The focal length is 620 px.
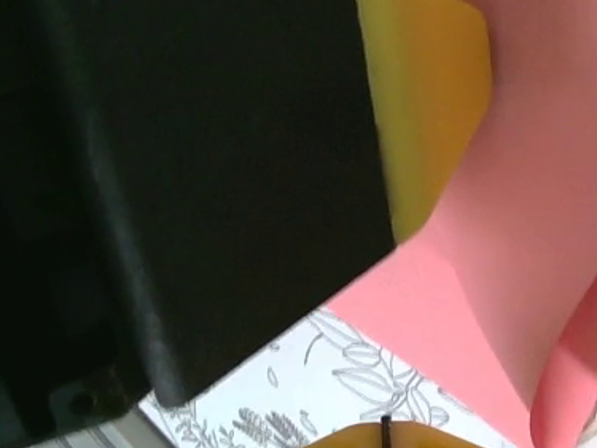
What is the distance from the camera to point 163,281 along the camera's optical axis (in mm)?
71

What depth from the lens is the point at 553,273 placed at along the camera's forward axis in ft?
0.347

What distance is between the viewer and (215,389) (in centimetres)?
19.3

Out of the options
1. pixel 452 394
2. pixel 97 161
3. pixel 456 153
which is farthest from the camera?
pixel 452 394

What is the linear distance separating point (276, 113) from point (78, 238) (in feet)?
0.090

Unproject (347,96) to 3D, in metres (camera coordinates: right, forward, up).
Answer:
(0.006, 0.071, 0.015)

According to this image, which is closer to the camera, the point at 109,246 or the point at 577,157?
the point at 109,246

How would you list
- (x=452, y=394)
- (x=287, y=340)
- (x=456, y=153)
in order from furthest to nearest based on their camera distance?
1. (x=287, y=340)
2. (x=452, y=394)
3. (x=456, y=153)

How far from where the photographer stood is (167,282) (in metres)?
0.071

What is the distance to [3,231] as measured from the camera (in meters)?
0.073

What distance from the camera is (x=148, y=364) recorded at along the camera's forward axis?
7.6 centimetres

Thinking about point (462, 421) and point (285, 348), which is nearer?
point (462, 421)

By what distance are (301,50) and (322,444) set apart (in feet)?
0.164

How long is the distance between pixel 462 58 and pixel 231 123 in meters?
0.040

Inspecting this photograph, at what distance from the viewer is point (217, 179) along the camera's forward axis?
69 millimetres

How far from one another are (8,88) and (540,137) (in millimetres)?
78

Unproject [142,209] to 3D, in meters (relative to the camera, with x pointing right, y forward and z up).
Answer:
(-0.016, 0.068, 0.002)

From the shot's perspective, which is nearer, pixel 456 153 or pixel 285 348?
pixel 456 153

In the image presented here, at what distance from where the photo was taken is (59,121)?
0.221 ft

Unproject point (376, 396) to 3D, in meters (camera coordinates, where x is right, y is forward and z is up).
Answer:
(0.018, 0.145, -0.040)

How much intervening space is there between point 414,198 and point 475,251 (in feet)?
0.143

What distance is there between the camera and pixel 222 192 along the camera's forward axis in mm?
70

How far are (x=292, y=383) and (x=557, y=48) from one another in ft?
0.355
